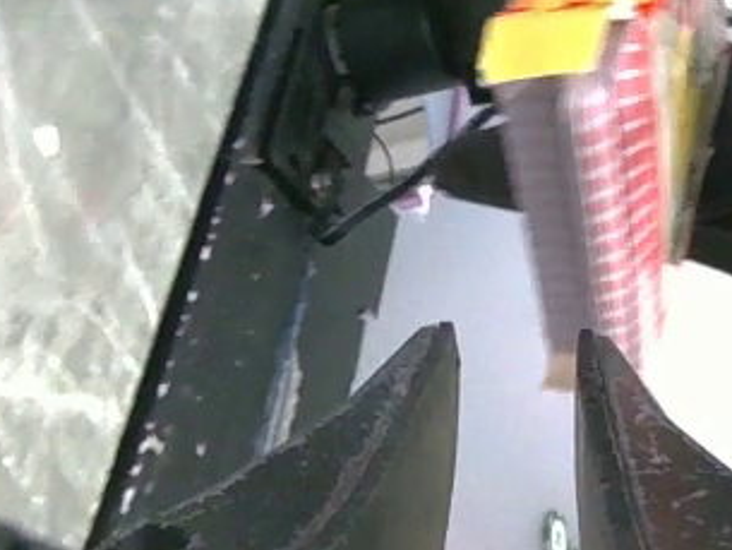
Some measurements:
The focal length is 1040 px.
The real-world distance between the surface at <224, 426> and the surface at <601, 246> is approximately 31 cm.
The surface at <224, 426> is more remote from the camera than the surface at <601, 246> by 30 cm.
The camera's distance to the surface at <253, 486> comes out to 9 cm.
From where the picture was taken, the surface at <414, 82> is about 52 cm away.
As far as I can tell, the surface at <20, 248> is 36 cm from the camera.
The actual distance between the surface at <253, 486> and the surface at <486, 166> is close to 14 cm.
